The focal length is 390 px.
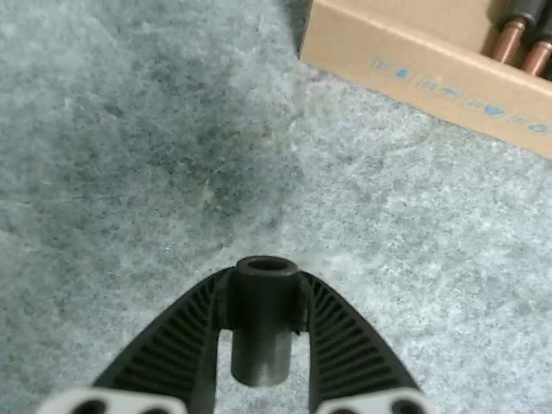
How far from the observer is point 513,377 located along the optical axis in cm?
18.8

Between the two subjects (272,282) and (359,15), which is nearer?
(272,282)

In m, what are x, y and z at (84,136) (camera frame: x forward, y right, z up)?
(0.181, -0.094, 0.033)

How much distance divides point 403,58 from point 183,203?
11.5 centimetres

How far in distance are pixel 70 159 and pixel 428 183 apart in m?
0.170

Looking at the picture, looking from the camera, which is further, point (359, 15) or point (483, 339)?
point (483, 339)

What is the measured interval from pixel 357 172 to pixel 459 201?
53mm

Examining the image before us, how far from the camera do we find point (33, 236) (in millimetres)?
175

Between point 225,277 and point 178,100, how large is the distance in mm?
101

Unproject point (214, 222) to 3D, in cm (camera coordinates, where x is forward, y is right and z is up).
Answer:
(18.1, -3.4, -0.7)

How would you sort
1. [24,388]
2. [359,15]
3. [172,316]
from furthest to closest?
[24,388]
[359,15]
[172,316]

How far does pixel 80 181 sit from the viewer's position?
179 mm

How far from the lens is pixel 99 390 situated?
0.073 meters

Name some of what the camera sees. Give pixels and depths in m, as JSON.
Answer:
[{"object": "box wall", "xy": [415, 73], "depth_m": 0.168}, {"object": "black sleeve", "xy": [264, 319], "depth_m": 0.116}]

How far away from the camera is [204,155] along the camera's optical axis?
184mm

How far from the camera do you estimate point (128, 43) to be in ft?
0.610

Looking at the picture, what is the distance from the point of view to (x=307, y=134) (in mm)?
189

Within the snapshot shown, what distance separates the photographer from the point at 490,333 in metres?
0.188
